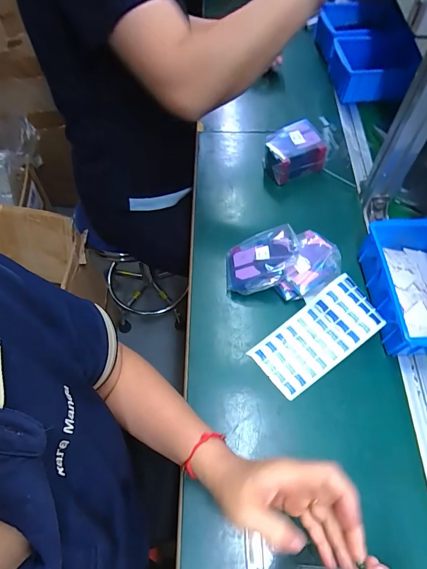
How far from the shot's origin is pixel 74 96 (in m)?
0.699

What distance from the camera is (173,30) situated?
485 mm

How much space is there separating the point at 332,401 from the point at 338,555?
212 millimetres

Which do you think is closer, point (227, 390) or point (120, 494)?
point (120, 494)

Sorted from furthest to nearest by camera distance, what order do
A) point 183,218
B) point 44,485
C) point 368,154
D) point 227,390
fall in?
point 183,218 > point 368,154 > point 227,390 > point 44,485

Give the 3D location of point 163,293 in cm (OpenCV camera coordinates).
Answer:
(-18.1, 4.4, 128.0)

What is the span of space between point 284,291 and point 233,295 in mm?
79

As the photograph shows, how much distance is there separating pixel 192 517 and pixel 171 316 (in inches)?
36.98

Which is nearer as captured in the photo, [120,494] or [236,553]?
[120,494]

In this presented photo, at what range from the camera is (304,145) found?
665mm

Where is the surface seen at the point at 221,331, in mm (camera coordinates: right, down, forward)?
(12, 74, 510)

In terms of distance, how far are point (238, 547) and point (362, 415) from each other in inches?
8.98

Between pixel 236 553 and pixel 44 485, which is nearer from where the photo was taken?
pixel 44 485

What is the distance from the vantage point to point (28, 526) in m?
0.190

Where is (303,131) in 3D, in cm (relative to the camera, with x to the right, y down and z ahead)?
(16.0, -26.6, 67.4)

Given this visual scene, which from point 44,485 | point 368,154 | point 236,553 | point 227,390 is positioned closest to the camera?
point 44,485

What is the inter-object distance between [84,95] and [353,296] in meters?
0.587

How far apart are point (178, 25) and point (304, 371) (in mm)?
477

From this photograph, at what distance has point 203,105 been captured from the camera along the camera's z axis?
0.551 metres

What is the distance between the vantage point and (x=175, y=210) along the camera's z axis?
831 millimetres

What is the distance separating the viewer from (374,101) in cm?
80.8

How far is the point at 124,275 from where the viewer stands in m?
1.352

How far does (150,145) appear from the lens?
74.5 cm
